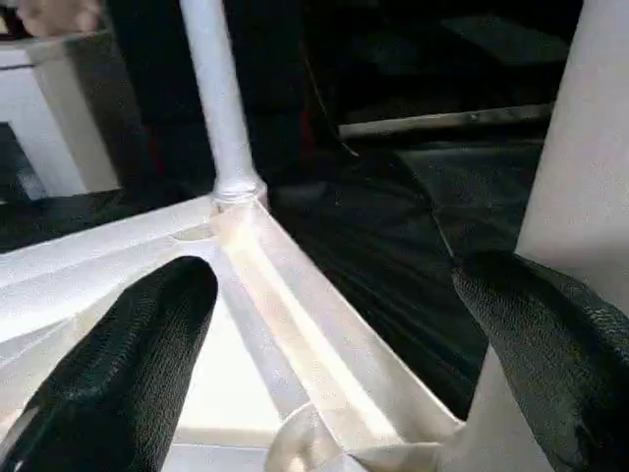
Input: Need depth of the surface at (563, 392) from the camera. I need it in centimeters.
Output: Its depth is about 6.9cm.
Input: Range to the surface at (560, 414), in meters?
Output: I'd say 0.071m.
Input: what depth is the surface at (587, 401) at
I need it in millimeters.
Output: Approximately 64mm.
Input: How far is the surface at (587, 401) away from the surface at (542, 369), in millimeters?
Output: My estimate is 11mm.
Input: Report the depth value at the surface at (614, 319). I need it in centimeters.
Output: The surface at (614, 319) sits about 7.0cm away.
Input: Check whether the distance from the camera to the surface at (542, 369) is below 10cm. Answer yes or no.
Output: yes
